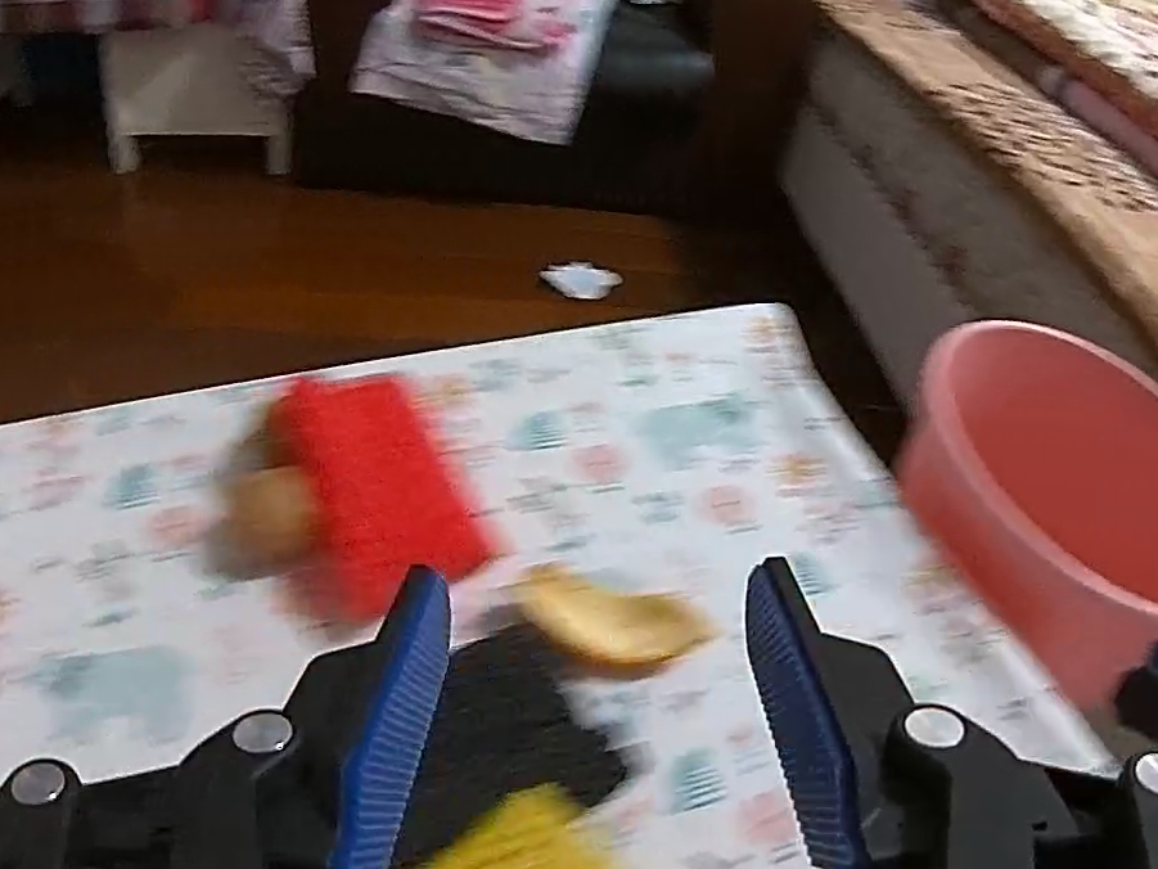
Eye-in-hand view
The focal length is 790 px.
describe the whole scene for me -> A gripper with two blue-padded jaws is over a white printed surface holding several blurry items, including red, black and yellow ones and a curved yellowish-tan piece. A pink tub sits to the right, beside a low ledge. Behind is a brown wooden floor with a small white item on it and some dark and white furniture.
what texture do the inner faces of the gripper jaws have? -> fine parallel ridges
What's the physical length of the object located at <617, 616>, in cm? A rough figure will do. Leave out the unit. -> 7
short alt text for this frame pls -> Gripper above assorted items on a printed mat
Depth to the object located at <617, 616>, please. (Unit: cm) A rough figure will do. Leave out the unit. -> 28
